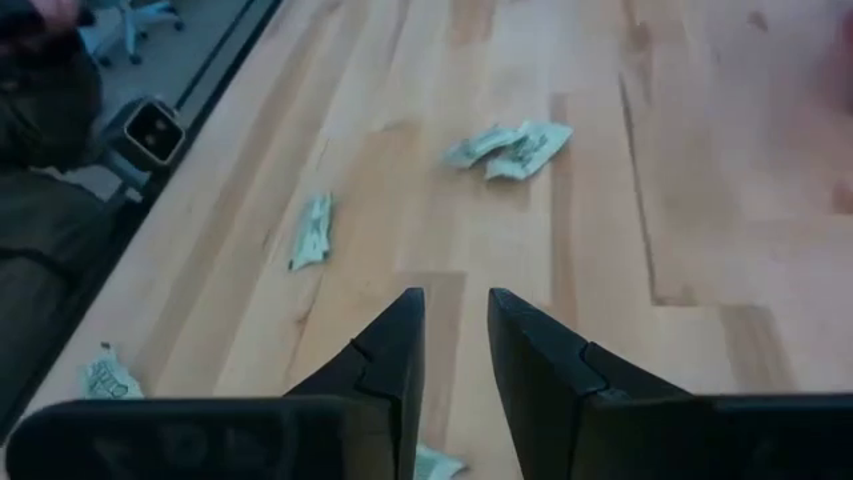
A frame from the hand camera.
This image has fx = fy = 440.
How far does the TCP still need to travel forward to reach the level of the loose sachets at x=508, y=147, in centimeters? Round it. 17
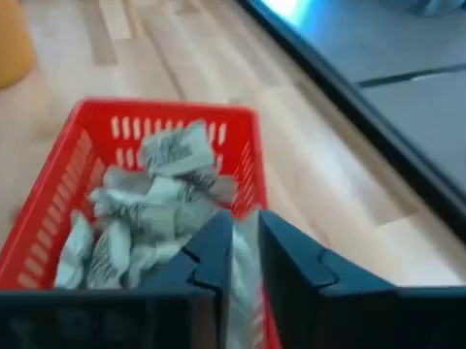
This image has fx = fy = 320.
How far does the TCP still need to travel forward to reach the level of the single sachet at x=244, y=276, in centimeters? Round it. 1
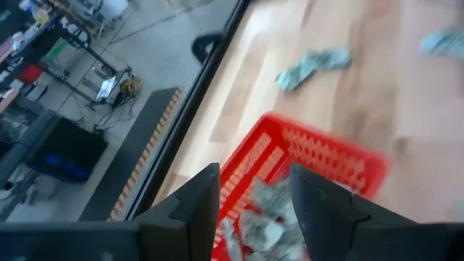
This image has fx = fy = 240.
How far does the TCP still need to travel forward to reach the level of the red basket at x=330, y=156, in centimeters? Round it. 7
